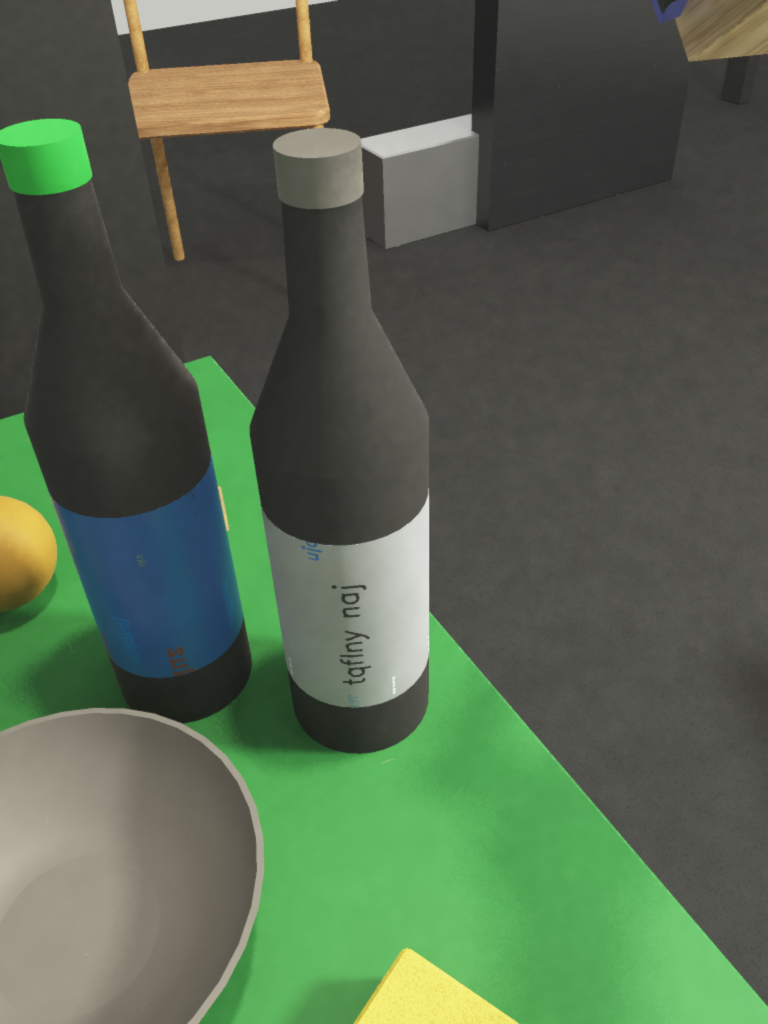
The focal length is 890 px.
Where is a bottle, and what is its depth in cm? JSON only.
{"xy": [123, 449], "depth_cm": 36.7}
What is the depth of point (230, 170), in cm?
284.8
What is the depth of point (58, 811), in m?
0.434
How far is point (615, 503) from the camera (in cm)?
154.5
